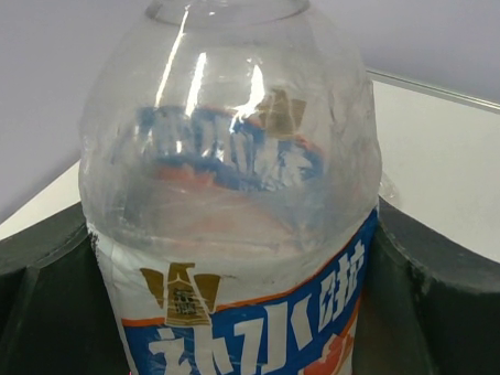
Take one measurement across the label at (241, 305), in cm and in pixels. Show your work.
Physical size ≈ 4.9 cm
Endpoints: (118, 317), (359, 294)
Apparent size = √((359 - 118)² + (317 - 294)²) = 242 px
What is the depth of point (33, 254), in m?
0.078
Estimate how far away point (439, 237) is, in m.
0.091
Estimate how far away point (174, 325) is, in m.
0.086
